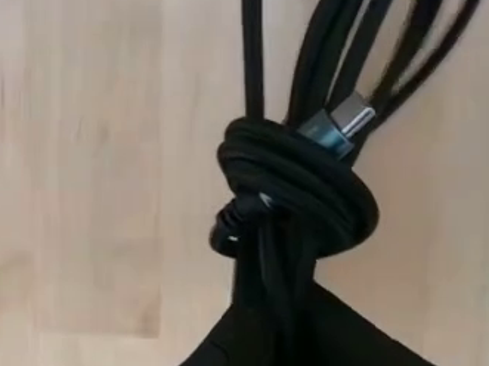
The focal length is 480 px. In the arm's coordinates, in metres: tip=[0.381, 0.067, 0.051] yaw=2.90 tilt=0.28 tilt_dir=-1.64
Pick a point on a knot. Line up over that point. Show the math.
Knot: at (290, 182)
Where the gripper would land: (275, 272)
Offset right in the image ~ 0.001 m
Offset up in the image ~ 0.029 m
Image right, in the arm's axes = (cos(yaw), sin(yaw)) = (cos(2.90), sin(2.90)) = (-0.971, 0.239)
Image up, in the arm's axes = (-sin(yaw), cos(yaw)) = (-0.239, -0.971)
Move = offset right * image right + offset up * image up = 0.001 * (-0.971, 0.239) + 0.029 * (-0.239, -0.971) = (-0.008, -0.028) m
Goal = tip + move = (0.381, 0.067) + (-0.008, -0.028) = (0.373, 0.039) m
Length of the move = sqrt((-0.008)**2 + (-0.028)**2) = 0.029 m
Already lined up (within 0.02 m)? 0.029 >= 0.02, so no
